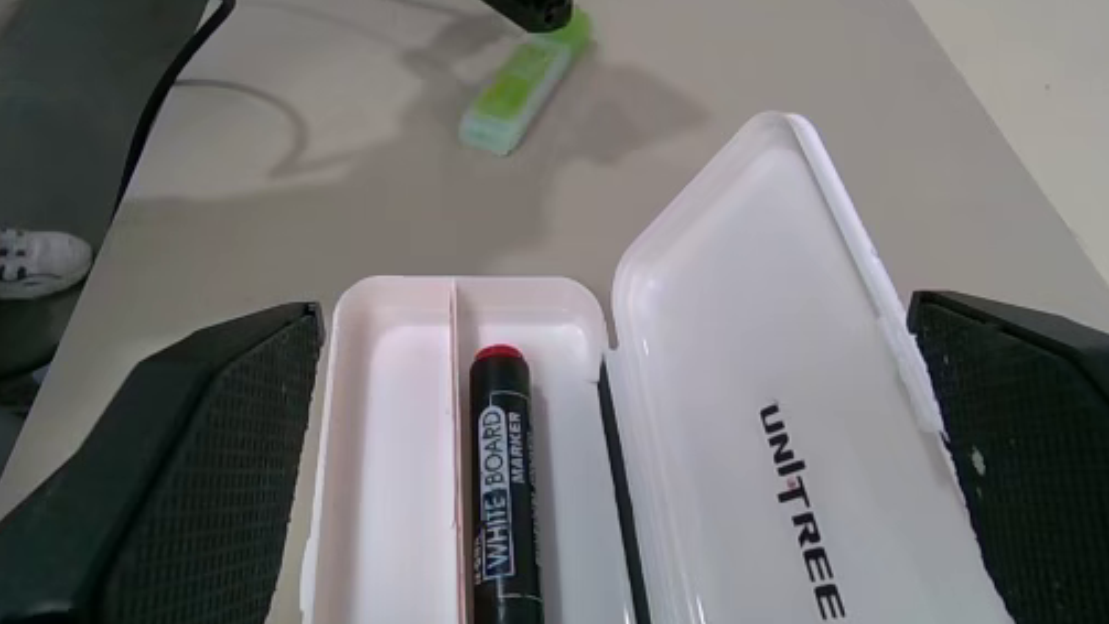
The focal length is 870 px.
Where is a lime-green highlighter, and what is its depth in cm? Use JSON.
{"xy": [510, 102], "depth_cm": 37.9}
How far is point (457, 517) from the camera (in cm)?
24.0
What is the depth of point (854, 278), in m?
0.201
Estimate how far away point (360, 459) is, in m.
0.268
